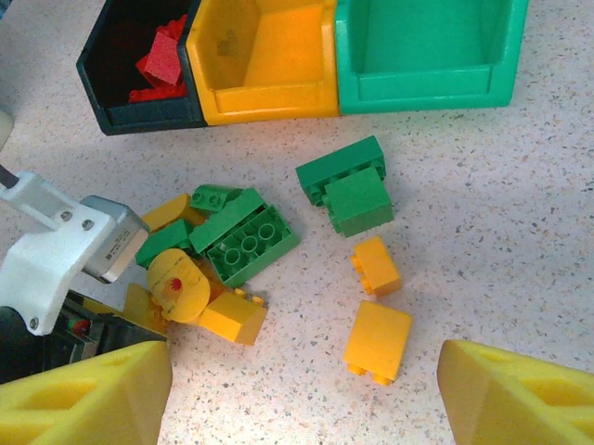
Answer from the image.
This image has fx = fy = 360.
Operator: Which way should the gripper move sideways to back away from the small red plastic brick located at 161,65, right or left, from the camera's view?
A: right
B: left
Robot: A: right
Operator: To drag the small red plastic brick located at 161,65 away from the hollow green plastic brick located at 362,155, should I pull it leftward in the picture?
A: no
B: yes
Robot: B: yes
